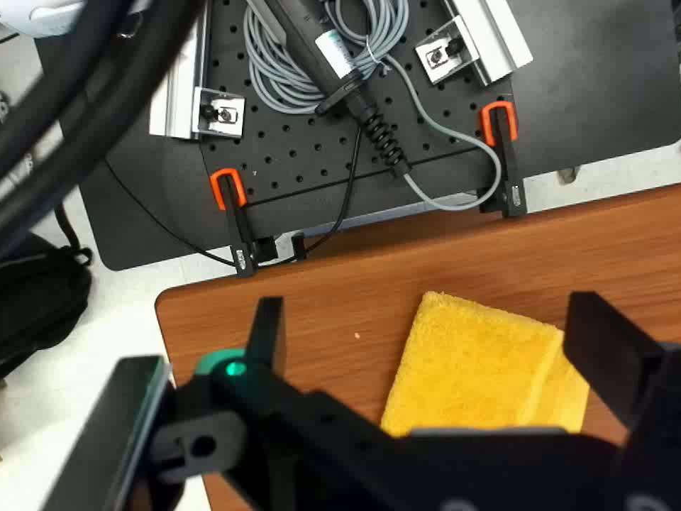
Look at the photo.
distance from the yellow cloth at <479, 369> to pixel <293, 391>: 42.3 centimeters
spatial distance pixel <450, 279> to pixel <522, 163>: 13.7 centimeters
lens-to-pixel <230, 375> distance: 11.2 centimeters
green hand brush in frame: no
